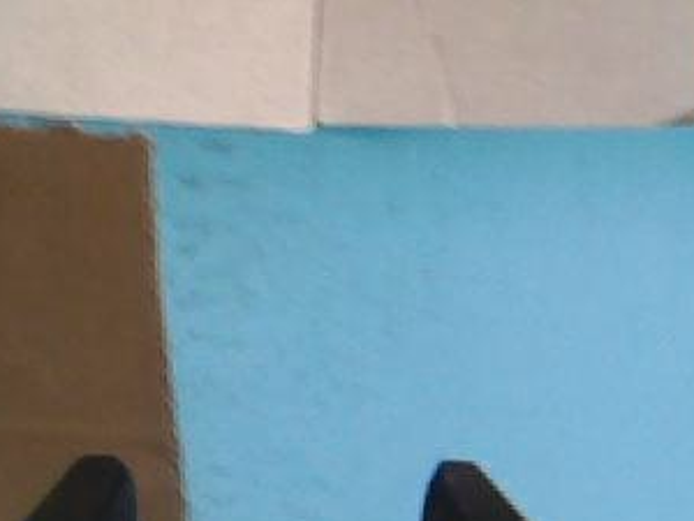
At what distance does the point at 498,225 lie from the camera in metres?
0.345

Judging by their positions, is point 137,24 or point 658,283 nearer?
point 137,24

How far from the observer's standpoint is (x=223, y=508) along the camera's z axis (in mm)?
285

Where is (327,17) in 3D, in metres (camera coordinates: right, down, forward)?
(-0.005, -0.060, 0.283)

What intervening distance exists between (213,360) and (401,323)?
63 mm

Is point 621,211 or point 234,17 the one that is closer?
point 234,17

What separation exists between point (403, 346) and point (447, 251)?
0.031 metres

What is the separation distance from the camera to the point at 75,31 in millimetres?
241

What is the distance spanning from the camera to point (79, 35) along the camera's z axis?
241 millimetres

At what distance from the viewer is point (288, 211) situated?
0.295m

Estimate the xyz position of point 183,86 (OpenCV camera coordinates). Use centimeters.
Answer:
(-3.7, -4.0, 26.0)

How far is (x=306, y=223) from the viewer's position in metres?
0.299

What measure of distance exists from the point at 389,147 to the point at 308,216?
3.4 cm

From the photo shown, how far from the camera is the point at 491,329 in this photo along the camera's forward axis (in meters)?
0.344

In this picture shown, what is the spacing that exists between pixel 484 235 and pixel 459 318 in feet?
0.087

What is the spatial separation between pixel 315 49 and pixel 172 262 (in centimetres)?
6.4

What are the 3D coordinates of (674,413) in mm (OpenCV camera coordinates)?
(110, 52, 399)

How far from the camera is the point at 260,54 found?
0.271 meters

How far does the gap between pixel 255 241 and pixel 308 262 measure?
0.059ft

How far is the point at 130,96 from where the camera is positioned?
25.0 cm

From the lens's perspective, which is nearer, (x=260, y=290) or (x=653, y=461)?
(x=260, y=290)
